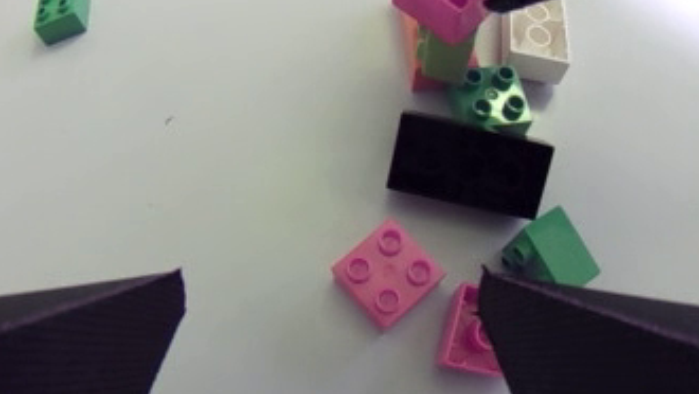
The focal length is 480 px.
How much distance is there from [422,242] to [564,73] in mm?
108

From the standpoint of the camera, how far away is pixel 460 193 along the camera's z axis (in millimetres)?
188

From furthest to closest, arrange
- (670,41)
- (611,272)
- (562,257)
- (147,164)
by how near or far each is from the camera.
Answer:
1. (670,41)
2. (147,164)
3. (611,272)
4. (562,257)

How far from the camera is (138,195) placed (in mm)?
212

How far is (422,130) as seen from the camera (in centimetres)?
18.6

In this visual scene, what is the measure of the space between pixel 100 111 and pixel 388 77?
15.3 cm

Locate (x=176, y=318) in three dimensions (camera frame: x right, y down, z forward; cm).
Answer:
(-4.0, 2.9, 10.5)

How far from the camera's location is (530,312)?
0.089 m

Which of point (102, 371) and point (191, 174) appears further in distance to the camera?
point (191, 174)

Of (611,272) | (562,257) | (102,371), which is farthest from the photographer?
(611,272)

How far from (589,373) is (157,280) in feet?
0.276

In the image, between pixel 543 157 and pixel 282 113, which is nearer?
pixel 543 157

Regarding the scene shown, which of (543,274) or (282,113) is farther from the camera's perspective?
(282,113)

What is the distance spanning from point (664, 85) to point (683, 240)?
3.58 inches

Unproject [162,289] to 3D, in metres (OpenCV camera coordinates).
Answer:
(-0.040, 0.020, 0.097)

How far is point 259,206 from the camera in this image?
0.209 metres

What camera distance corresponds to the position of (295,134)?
0.727 feet

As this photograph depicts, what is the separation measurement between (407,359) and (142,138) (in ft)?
0.529

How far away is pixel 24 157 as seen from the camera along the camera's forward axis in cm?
22.2

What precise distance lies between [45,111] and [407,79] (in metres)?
0.203

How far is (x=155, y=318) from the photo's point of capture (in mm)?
94

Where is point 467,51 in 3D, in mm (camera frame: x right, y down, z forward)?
(47, -56, 179)

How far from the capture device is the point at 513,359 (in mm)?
96
